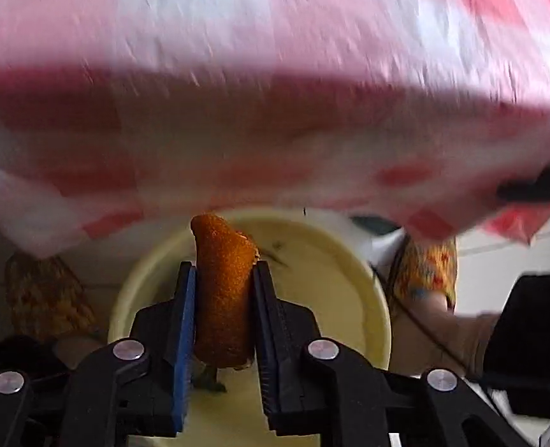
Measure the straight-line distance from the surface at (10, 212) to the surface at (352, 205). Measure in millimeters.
316 mm.
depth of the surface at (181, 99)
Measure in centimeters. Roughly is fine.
14 cm.
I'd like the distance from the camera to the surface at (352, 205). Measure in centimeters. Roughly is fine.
40 cm.
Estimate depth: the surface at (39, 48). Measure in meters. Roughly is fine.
0.11 m.
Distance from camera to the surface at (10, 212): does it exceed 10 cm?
Yes.
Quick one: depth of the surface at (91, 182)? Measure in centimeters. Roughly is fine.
24 cm.
